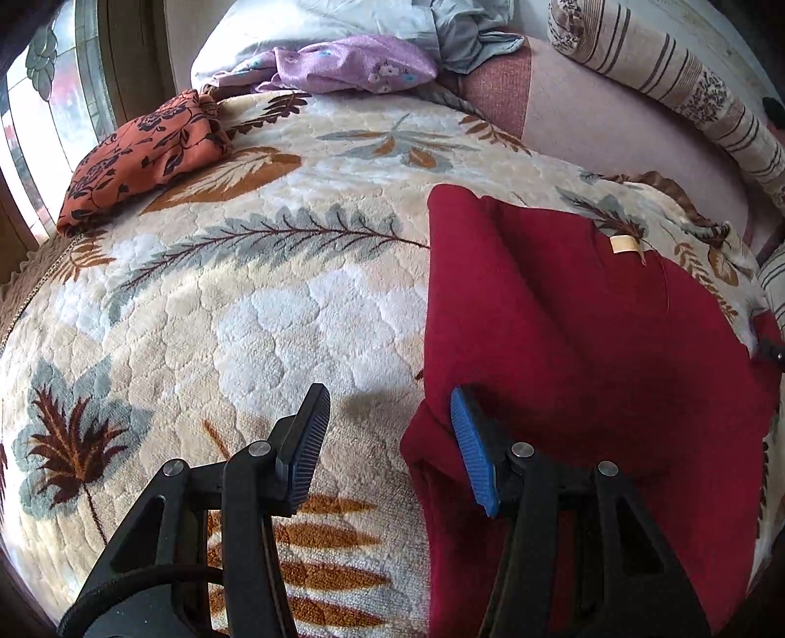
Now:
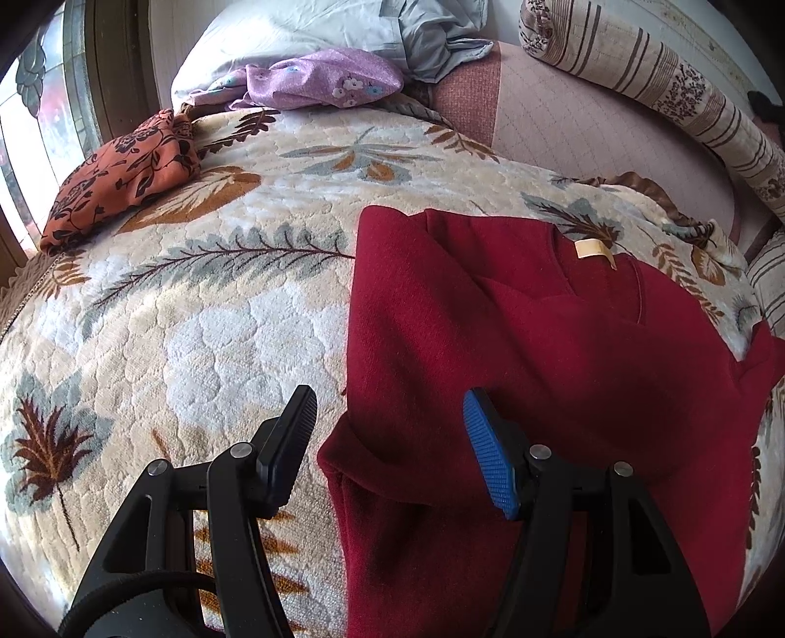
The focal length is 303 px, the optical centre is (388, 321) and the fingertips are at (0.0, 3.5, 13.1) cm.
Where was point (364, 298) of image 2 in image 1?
[440, 281]
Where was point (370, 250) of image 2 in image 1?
[445, 230]
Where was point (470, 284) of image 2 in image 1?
[519, 274]
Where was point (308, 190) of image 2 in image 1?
[354, 173]
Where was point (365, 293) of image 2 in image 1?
[441, 276]
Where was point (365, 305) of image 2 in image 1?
[443, 287]
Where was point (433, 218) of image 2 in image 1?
[491, 205]
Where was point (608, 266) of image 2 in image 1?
[639, 261]
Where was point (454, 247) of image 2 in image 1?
[506, 236]
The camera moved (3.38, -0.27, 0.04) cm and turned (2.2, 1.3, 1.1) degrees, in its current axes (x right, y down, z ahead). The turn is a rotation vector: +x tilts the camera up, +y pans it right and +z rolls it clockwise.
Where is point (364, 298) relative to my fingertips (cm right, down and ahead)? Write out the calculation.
Match in image 1: (440, 281)
Lens distortion: small
Without the rotation = (440, 281) rotated by (-2.2, -1.3, -1.1) degrees = (432, 292)
Shift in x = 432 - 364 = 68 px
Pixels from centre = 432 - 388 = 44 px
Depth = (focal length * move right - pixels from centre * move ahead) / shift = (303 * 3.38 - 44 * 0.04) / 68 = (1024.14 - 1.76) / 68 = 1022.38 / 68 = 15.0 cm
Right of the camera = (x - centre x) * depth / focal length = (364 - 388) * 15.0 / 303 = -1.2 cm
Down from the camera = (y - centre y) * depth / focal length = (298 - 321) * 15.0 / 303 = -1.1 cm
Offset = (right, down, depth) - fingertips = (-1.2, -1.1, 15.0) - (0.0, 3.5, 13.1) = (-1.2, -4.6, 1.9) cm
Between the fingers? no
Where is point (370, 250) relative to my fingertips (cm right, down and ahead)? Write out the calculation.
Match in image 1: (445, 230)
Lens distortion: small
Without the rotation = (445, 230) rotated by (-2.2, -1.3, -1.1) degrees = (436, 242)
Shift in x = 436 - 370 = 66 px
Pixels from centre = 436 - 388 = 48 px
Depth = (focal length * move right - pixels from centre * move ahead) / shift = (303 * 3.38 - 48 * 0.04) / 66 = (1024.14 - 1.92) / 66 = 1022.22 / 66 = 15.5 cm
Right of the camera = (x - centre x) * depth / focal length = (370 - 388) * 15.5 / 303 = -0.9 cm
Down from the camera = (y - centre y) * depth / focal length = (250 - 321) * 15.5 / 303 = -3.6 cm
Offset = (right, down, depth) - fingertips = (-0.9, -3.6, 15.5) - (0.0, 3.5, 13.1) = (-0.9, -7.1, 2.4) cm
Between the fingers? no
